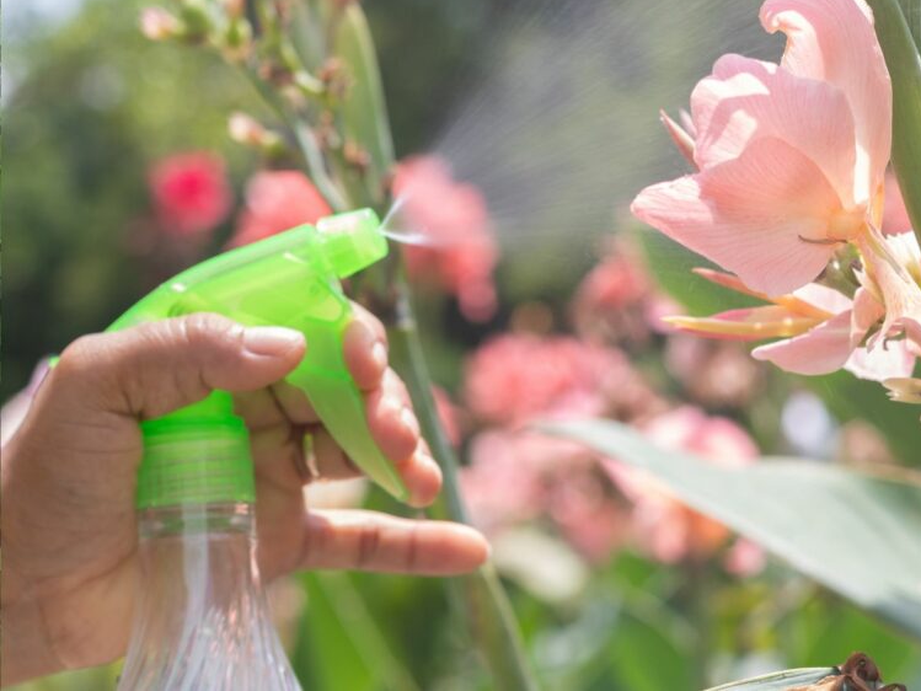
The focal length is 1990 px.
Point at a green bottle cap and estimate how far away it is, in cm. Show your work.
Position in the image: (196, 458)
Opposite edges: (137, 492), (245, 427)
Apparent size = √((245 - 137)² + (492 - 427)²) = 126 px
Real size ≈ 3.7 cm
Depth = focal length × real size / apparent size = 1990 × 3.7 / 126 = 58.4 cm
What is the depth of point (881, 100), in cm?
46.2
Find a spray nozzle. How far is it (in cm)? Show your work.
Position in the image: (268, 300)
Opposite edges: (180, 501), (362, 209)
Apparent size = √((362 - 180)² + (501 - 209)²) = 344 px
Real size ≈ 10.0 cm
Depth = focal length × real size / apparent size = 1990 × 10.0 / 344 = 57.8 cm
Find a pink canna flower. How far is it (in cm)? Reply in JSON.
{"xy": [798, 187], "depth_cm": 46.9}
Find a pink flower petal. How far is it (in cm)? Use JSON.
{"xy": [839, 60], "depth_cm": 46.8}
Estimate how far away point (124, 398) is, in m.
0.573
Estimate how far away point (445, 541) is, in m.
0.697
